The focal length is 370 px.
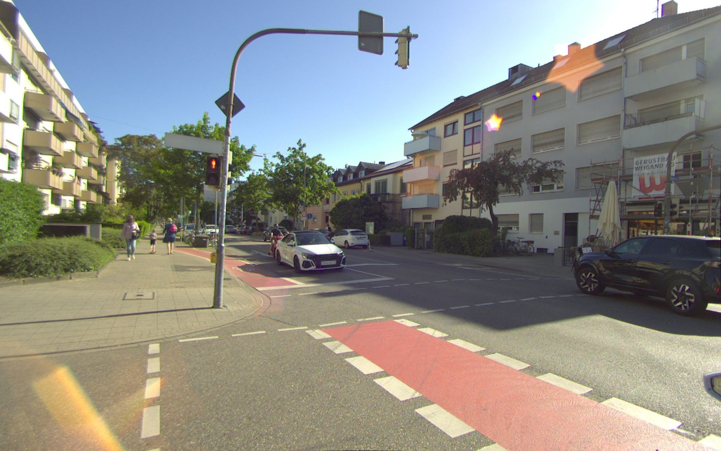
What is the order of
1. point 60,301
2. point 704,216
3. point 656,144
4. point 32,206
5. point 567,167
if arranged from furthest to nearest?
1. point 567,167
2. point 656,144
3. point 704,216
4. point 32,206
5. point 60,301

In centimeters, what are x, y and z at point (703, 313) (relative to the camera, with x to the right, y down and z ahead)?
(646, 155, 701)

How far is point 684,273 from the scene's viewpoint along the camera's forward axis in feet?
23.9

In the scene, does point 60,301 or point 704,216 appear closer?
point 60,301

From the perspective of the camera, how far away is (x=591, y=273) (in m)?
9.52

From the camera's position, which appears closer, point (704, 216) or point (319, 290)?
point (319, 290)

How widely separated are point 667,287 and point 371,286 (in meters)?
6.29

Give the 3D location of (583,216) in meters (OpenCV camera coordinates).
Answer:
(14.35, -0.72, 24.09)

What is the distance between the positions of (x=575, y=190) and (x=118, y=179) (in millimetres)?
75744

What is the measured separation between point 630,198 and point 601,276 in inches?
605

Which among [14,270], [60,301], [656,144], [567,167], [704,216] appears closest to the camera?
[60,301]

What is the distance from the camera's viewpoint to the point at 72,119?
34.7 meters

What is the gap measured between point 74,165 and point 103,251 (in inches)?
1340

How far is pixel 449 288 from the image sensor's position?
9.50m

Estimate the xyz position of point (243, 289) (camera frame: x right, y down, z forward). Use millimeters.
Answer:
(-3041, 1485, 9390)

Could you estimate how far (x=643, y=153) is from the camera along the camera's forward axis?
1874cm

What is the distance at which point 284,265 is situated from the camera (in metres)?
15.0

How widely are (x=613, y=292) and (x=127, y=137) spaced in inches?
2630

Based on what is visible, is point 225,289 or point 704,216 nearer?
point 225,289

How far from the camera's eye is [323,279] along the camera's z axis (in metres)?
11.3

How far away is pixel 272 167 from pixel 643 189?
1302 inches

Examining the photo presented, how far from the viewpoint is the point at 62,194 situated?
38.9m

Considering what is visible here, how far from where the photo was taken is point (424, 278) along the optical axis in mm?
11091
